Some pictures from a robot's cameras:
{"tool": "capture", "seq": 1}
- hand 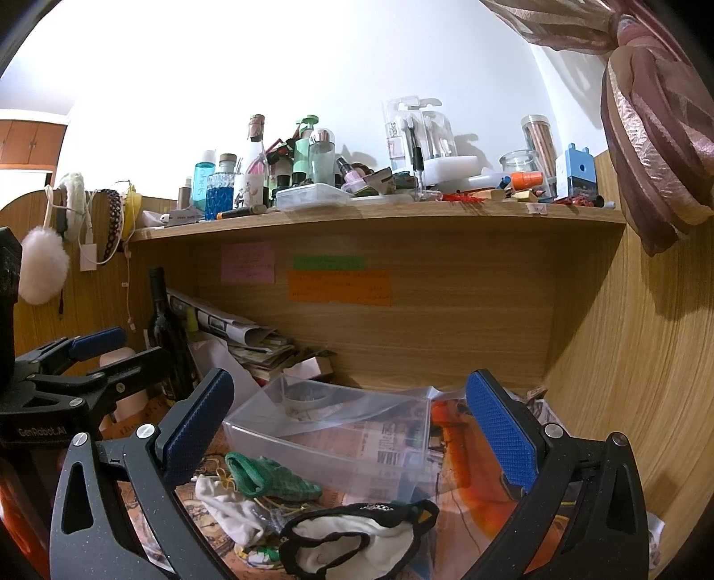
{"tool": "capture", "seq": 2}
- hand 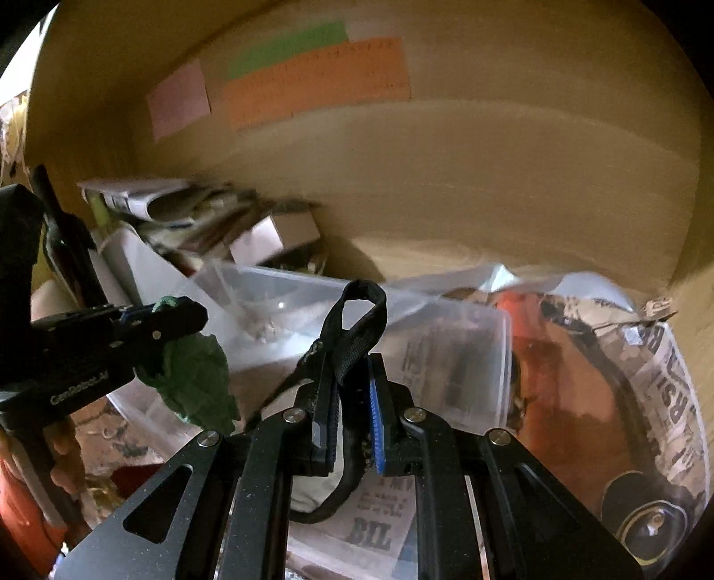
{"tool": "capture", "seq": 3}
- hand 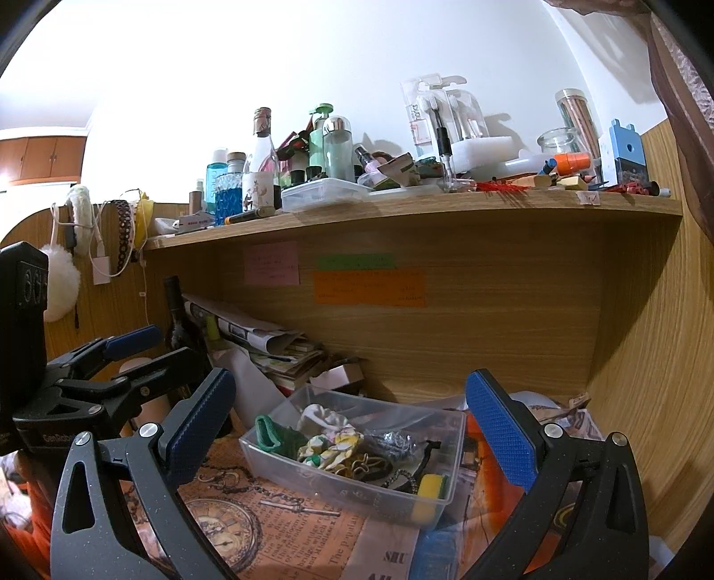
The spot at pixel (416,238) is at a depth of 0.432 m.
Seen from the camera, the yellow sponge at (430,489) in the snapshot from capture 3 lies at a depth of 0.252 m.
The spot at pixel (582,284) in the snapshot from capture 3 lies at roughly 0.326 m from the camera.
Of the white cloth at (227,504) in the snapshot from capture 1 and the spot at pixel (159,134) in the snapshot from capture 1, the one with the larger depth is the spot at pixel (159,134) in the snapshot from capture 1.
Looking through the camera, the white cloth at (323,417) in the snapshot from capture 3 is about 0.379 m away.
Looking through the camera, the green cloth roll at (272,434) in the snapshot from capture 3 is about 0.303 m away.
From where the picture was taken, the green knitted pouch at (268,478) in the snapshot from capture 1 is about 0.227 m away.
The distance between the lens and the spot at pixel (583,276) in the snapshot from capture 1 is 0.304 m.
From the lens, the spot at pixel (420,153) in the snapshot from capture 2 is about 0.217 m away.
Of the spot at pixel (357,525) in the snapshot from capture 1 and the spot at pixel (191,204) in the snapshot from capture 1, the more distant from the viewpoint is the spot at pixel (191,204) in the snapshot from capture 1.
